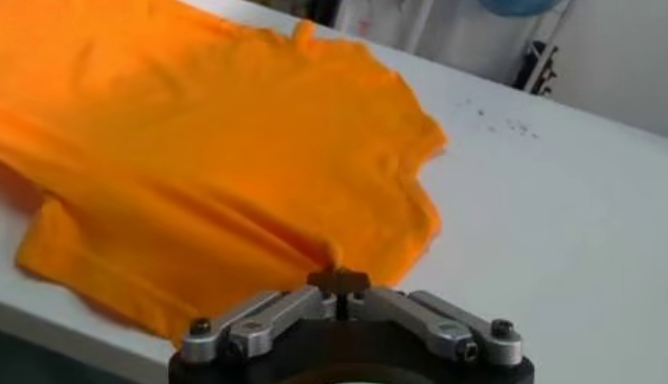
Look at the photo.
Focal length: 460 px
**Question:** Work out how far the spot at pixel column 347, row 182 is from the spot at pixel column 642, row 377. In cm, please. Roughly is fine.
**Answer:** 23 cm

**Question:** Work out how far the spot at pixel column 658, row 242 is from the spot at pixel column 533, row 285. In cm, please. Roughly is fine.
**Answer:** 19 cm

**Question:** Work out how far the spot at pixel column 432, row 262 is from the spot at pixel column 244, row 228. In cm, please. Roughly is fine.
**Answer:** 13 cm

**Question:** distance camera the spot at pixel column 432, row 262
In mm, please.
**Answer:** 323 mm

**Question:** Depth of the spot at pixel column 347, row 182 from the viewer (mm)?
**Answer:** 363 mm

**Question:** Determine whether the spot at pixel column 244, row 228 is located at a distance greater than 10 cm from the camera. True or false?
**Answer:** true

